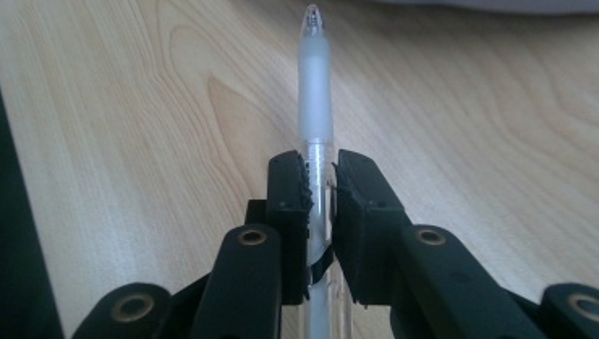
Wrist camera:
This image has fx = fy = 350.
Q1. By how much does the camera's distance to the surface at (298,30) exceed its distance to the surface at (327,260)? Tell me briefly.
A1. 9.0 cm, approximately.

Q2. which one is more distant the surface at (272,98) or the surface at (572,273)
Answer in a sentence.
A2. The surface at (272,98) is more distant.

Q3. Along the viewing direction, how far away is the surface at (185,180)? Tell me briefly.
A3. Approximately 15.3 cm.

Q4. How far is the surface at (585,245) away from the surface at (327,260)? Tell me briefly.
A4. 10.8 cm

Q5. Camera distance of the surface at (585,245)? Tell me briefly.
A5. About 13.3 cm from the camera.

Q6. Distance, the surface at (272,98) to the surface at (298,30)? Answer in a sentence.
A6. I get 4.2 cm.

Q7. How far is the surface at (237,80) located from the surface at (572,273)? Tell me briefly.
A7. Best guess: 15.7 cm.

